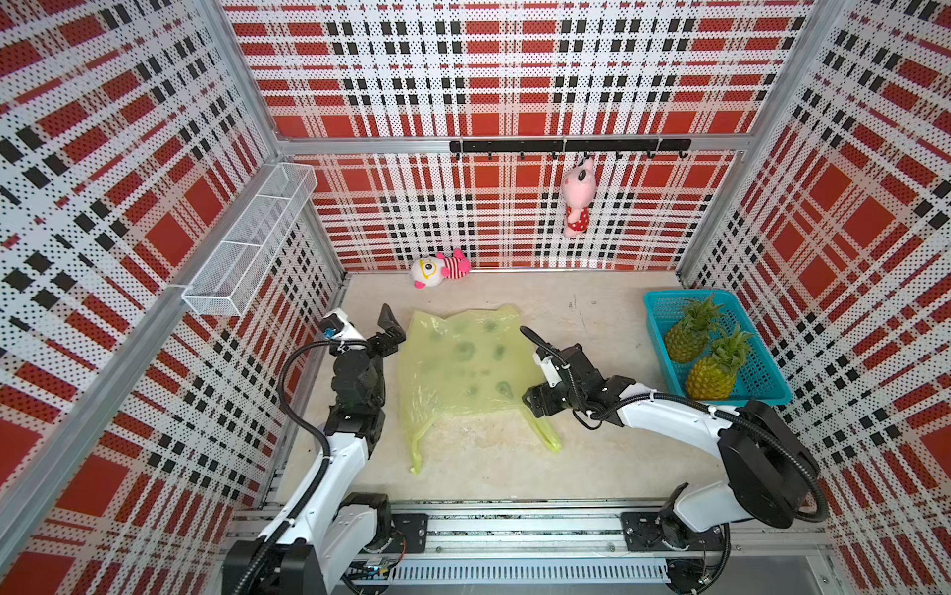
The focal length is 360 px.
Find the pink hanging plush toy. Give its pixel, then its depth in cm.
(577, 185), 92.3 cm
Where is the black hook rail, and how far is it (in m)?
(521, 148), 0.899 m
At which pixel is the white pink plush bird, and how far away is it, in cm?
(426, 272), 114.2 cm
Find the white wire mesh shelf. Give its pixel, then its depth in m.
(226, 282), 0.702 m
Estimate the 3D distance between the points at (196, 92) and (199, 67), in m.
0.054
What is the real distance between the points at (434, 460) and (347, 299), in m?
0.614
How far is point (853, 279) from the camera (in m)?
0.684
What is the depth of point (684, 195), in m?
1.054
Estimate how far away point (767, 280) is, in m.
0.908
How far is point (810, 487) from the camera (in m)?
0.401
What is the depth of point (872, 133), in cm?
64.4
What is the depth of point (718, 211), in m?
1.052
